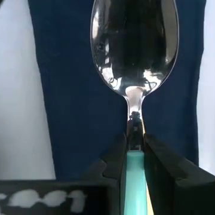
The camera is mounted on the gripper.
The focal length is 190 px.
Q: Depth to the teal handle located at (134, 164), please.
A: Looks like 9.2cm.
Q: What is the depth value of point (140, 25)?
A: Roughly 8.9cm.
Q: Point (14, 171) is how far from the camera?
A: Around 13.5cm.
